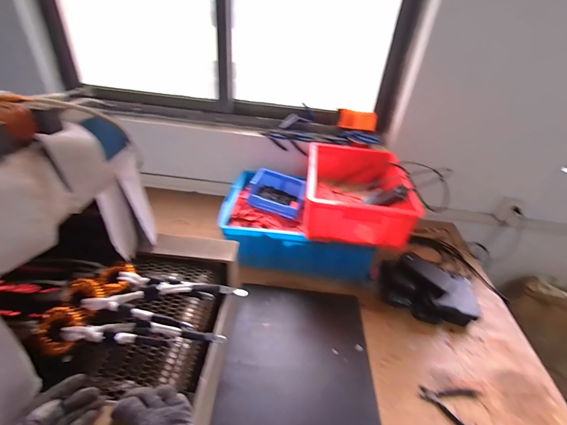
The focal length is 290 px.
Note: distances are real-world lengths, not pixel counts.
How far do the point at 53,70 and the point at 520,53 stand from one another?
207.3 cm

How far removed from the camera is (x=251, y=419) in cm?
61.4

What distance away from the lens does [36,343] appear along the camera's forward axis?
445 mm

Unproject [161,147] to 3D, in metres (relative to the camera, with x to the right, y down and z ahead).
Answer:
(-0.563, -0.298, 1.341)

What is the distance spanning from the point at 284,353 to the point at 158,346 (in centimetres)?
33.1

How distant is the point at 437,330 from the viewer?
0.802m

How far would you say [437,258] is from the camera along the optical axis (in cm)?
99.5

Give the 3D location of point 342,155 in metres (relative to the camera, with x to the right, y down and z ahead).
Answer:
(0.210, -0.202, 1.027)

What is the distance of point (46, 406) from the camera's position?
0.346 meters

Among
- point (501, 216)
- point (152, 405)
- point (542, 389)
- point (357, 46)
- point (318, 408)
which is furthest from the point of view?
point (357, 46)

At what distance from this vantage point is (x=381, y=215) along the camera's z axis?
74.4 centimetres

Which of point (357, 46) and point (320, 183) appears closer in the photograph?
point (320, 183)

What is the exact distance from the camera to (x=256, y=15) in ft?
3.433

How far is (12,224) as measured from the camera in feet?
1.059

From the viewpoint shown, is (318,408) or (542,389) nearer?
(318,408)

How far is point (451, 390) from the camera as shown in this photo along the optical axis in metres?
0.681

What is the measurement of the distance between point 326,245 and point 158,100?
852 mm

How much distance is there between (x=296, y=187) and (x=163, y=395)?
78.8cm

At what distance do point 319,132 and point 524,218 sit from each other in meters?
0.864

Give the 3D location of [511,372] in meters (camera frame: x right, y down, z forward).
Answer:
(0.571, 0.401, 0.729)

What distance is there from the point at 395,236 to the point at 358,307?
23.3 cm

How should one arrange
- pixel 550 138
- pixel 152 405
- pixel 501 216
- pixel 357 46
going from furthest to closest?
pixel 357 46 > pixel 501 216 > pixel 550 138 > pixel 152 405

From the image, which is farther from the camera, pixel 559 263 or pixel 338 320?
pixel 559 263
